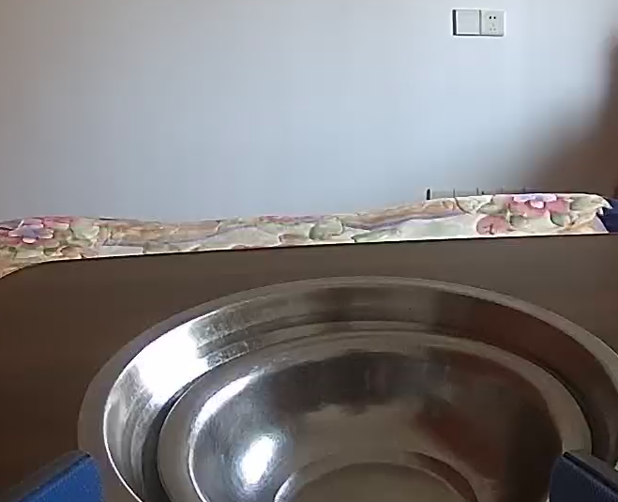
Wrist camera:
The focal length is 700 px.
1. Please report the distance between the lens and point <6, 27>. (in cm) Answer in JSON.
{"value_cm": 203}
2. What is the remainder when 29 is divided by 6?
The remainder is 5.
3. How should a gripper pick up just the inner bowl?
It should pinch the inner bowl's rim firmly and lift it straight up without catching the outer bowl.
4. Could you estimate how far point <128, 407> is from the camera in cm? Answer in JSON.
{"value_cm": 22}
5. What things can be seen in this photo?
There are nested shiny bowls on a dark surface, a floral cloth behind it, a pale wall with a socket and switch panel, and blue-and-black gripper tips.
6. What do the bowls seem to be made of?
They seem to be made of shiny metal, probably stainless steel.
7. What's the distance from my viewpoint to the smaller steel bowl at <325, 463> in cm? Answer in JSON.
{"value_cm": 25}
8. Estimate the depth separation of point <541, 130> relative to the large steel bowl at <597, 369>. (in cm) Answer in JSON.
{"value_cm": 204}
